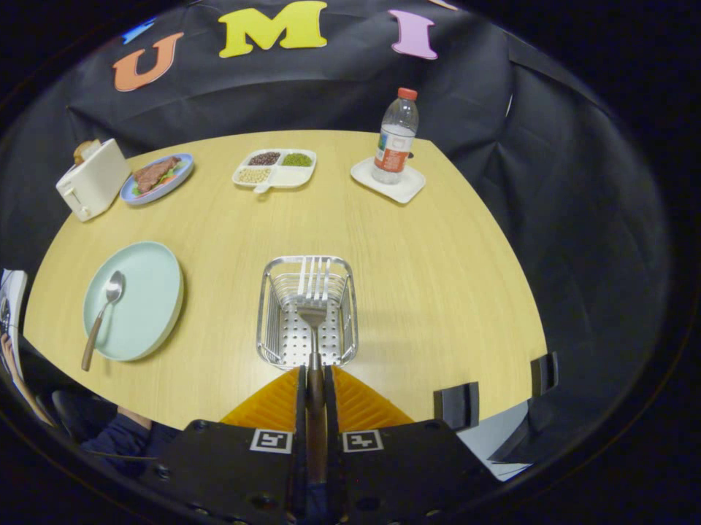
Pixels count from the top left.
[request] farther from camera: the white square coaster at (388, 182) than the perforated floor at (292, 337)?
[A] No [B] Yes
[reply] B
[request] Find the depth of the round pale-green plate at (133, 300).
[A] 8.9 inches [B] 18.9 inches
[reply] A
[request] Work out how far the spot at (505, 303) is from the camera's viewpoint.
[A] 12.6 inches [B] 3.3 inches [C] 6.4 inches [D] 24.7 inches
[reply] A
